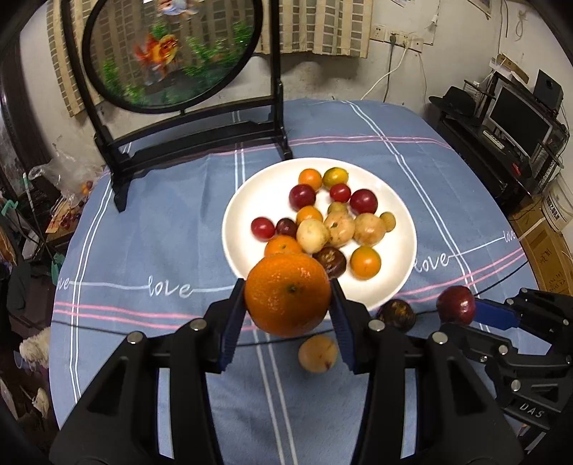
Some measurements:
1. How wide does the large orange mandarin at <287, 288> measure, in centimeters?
About 4 cm
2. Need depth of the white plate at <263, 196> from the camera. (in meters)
About 0.32 m
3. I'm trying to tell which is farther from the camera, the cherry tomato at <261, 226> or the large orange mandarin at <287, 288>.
The cherry tomato
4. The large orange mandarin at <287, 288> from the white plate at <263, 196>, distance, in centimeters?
About 24 cm
